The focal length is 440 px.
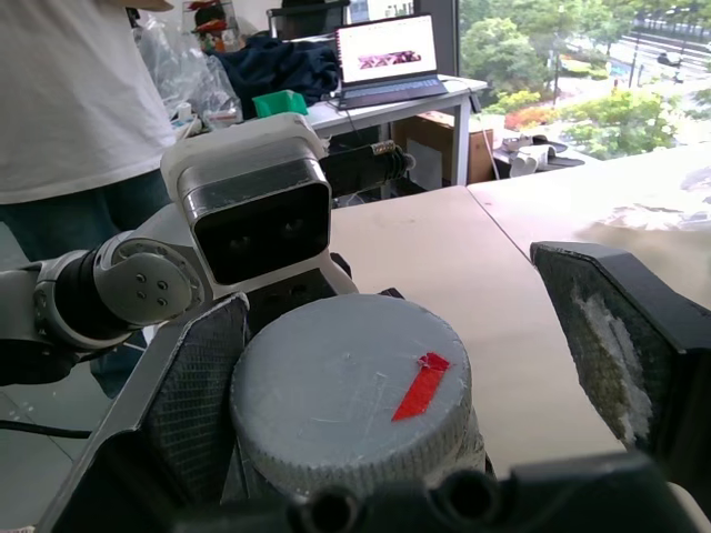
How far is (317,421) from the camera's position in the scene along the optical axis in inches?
2.95

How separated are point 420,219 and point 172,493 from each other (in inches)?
20.49

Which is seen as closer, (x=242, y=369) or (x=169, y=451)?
(x=169, y=451)

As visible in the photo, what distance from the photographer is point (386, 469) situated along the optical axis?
0.223 ft

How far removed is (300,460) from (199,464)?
17 millimetres

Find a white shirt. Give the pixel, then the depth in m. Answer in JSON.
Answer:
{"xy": [66, 99], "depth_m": 0.891}

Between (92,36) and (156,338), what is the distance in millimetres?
1102

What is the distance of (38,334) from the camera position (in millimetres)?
257

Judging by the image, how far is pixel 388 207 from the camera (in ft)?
1.963

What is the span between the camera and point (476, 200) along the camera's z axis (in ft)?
1.941

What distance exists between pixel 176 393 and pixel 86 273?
212mm

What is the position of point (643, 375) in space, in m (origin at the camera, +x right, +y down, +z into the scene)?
(0.044, 0.017, 0.064)

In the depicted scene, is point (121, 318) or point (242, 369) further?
point (121, 318)

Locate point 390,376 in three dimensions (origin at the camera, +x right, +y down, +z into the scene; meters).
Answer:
(0.007, 0.021, 0.080)

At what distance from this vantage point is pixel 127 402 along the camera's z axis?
0.064 meters

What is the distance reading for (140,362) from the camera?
0.072 metres

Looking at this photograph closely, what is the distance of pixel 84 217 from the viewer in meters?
0.965
